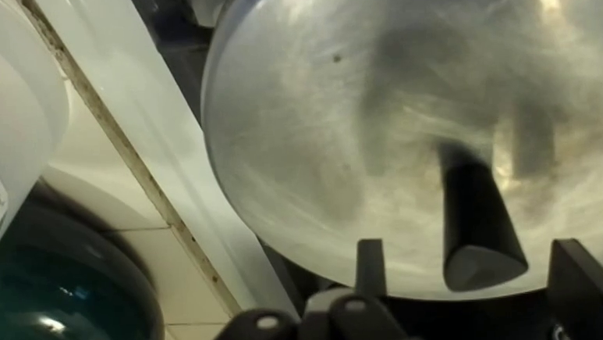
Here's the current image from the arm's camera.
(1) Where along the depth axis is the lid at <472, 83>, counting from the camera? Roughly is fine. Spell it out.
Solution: one hundred thirty-seven millimetres
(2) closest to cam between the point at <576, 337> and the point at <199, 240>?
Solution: the point at <576, 337>
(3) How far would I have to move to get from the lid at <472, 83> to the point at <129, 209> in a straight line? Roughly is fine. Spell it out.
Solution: two hundred seventy-four millimetres
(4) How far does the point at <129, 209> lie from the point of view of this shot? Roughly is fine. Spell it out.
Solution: three hundred sixty-four millimetres
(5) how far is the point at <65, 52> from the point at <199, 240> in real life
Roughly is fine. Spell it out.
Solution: one hundred forty-seven millimetres
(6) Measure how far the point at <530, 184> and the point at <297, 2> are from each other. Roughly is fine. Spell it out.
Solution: eighty-two millimetres
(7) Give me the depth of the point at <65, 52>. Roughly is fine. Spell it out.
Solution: two hundred ninety-two millimetres
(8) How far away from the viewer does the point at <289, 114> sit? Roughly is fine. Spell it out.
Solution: one hundred fifty-four millimetres
